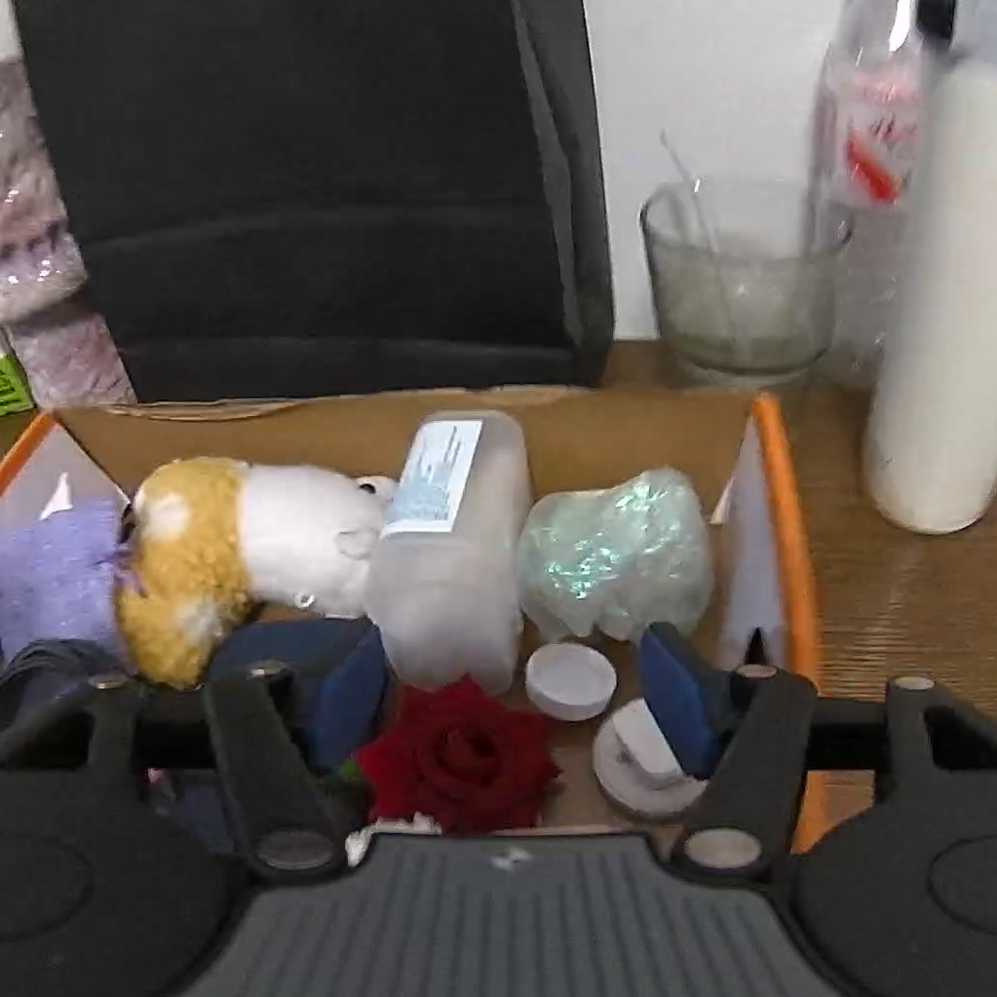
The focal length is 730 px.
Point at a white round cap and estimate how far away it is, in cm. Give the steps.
Pixel: (571, 678)
Edges: (523, 682), (617, 682)
Size in pixels = 617 - 523 = 94 px
True size ≈ 3.0 cm
Depth = focal length × true size / size in pixels = 730 × 3.0 / 94 = 23.3 cm
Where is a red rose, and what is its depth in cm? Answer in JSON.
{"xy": [459, 756], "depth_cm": 19.3}
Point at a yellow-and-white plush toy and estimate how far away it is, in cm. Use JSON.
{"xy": [249, 542], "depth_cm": 25.6}
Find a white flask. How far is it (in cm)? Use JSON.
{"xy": [971, 269], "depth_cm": 19.5}
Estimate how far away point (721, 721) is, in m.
0.090
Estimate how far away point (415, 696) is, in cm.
21.3
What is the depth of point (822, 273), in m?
0.245
